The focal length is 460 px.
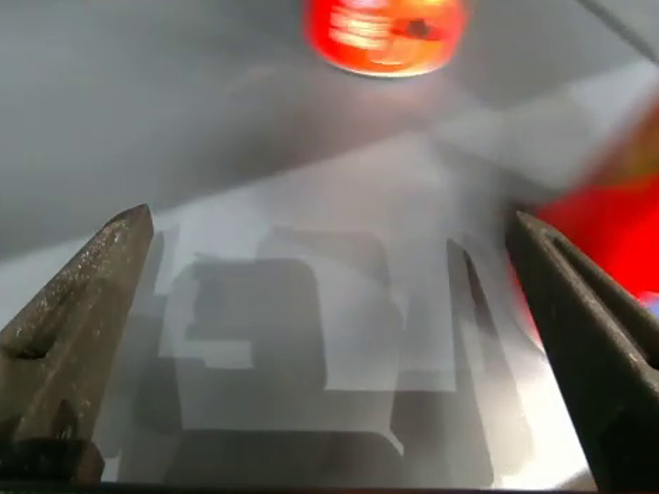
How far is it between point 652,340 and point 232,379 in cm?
10.1

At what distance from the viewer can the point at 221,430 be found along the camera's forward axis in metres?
0.126

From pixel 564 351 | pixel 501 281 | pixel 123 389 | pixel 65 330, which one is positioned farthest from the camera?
pixel 501 281

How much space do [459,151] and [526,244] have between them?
0.077 m

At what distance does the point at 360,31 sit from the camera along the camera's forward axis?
0.187m

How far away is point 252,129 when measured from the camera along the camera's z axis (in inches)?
7.11

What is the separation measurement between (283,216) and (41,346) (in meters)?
0.096

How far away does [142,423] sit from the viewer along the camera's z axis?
123 millimetres

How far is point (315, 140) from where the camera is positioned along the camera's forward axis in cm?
18.2

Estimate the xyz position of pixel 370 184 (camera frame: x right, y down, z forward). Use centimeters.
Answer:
(1.5, -2.4, 17.4)

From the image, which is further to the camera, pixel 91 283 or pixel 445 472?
pixel 445 472

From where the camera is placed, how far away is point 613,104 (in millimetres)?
223

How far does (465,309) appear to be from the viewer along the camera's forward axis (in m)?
0.154

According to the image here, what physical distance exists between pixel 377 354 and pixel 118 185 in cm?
10.8

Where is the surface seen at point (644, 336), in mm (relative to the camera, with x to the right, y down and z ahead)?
(59, 17, 90)

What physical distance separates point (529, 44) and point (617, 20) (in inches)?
2.60

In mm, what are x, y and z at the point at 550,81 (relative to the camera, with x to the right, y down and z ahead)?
(103, -77, 222)

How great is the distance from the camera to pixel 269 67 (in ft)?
0.652

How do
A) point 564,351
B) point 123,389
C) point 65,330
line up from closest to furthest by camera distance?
1. point 65,330
2. point 564,351
3. point 123,389

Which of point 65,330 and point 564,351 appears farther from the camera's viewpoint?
point 564,351

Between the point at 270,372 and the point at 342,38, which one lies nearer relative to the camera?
the point at 270,372

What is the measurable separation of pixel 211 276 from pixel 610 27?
0.251 meters

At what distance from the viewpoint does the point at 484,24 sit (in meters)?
0.233
